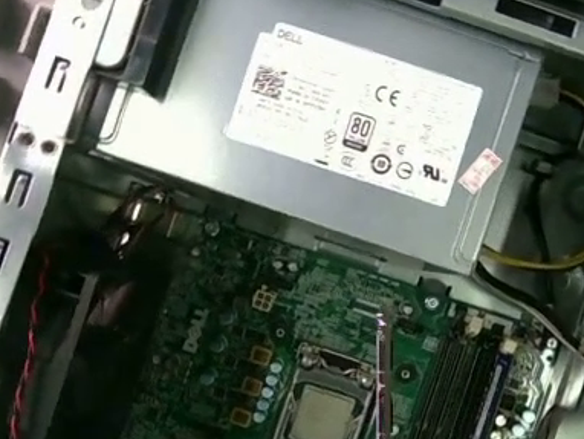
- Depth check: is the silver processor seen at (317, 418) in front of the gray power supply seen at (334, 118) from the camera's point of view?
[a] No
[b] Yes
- a
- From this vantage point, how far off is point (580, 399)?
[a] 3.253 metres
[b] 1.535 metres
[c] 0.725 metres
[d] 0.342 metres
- d
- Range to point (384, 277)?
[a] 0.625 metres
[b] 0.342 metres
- b
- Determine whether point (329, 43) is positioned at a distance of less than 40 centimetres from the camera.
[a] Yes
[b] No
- a
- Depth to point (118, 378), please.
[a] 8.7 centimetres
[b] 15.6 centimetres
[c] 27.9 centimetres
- c
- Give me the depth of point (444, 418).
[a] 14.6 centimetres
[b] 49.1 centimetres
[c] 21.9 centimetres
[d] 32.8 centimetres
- d
